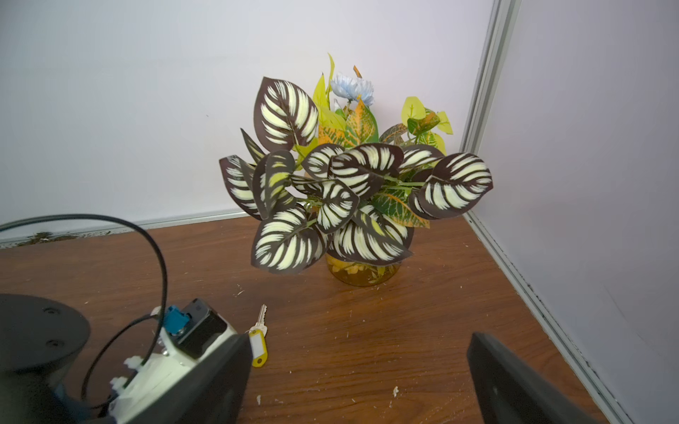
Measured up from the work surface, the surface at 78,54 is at 324 mm.
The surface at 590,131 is 216 mm above the work surface.
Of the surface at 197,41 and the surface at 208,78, the surface at 197,41 is higher.
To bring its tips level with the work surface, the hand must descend 243 mm.
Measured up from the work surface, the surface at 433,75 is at 248 mm.
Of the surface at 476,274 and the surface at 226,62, the surface at 476,274 is lower.
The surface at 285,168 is 248 mm above the work surface.
